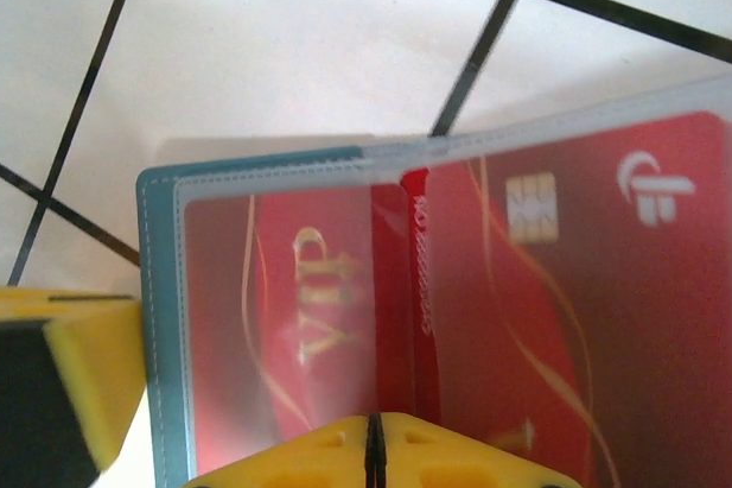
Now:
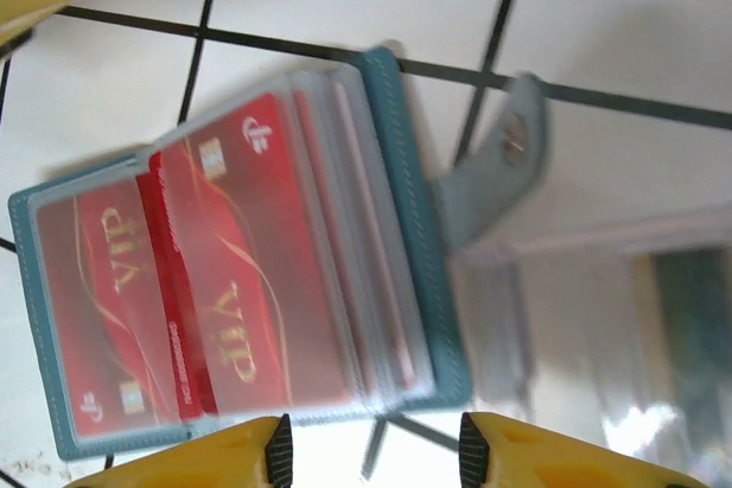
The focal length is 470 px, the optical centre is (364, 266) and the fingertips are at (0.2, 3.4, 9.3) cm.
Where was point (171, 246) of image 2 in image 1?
[418, 324]
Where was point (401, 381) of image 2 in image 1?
out of view
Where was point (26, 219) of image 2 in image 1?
[167, 212]
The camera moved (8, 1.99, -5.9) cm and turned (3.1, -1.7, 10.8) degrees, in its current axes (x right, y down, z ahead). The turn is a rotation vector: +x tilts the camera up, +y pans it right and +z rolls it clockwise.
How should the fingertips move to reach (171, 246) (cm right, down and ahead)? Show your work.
Match in image 1: (418, 324)
Lens distortion: small
With the camera's turn undone = (418, 324) rotated by (-3.1, 1.7, -10.8) degrees = (445, 338)
Parallax in x = 445 - 171 = 274 px
Pixels from centre = 445 - 364 = 81 px
Depth = (focal length × move right - pixels from centre × move ahead) / parallax = (470 × 8 - 81 × (-5.9)) / 274 = (3760 - (-477.9)) / 274 = 4237.9 / 274 = 15.5 cm
Right of the camera = (x - centre x) × depth / focal length = (171 - 364) × 15.5 / 470 = -6.4 cm
Down from the camera = (y - centre y) × depth / focal length = (246 - 266) × 15.5 / 470 = -0.7 cm
Offset = (right, down, depth) - fingertips = (-6.4, -0.7, 15.5) - (0.2, 3.4, 9.3) = (-6.6, -4.1, 6.2) cm
Between the fingers? no
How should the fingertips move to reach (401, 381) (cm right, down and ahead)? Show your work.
Match in image 1: out of view, so can't triangulate
Depth by eye ≈ 12.8 cm
Right of the camera = (x - centre x) × depth / focal length = (401 - 364) × 12.8 / 470 = 1.0 cm
Down from the camera = (y - centre y) × depth / focal length = (381 - 266) × 12.8 / 470 = 3.1 cm
Offset = (right, down, depth) - fingertips = (1.0, 3.1, 12.8) - (0.2, 3.4, 9.3) = (0.8, -0.3, 3.5) cm
Between the fingers? no
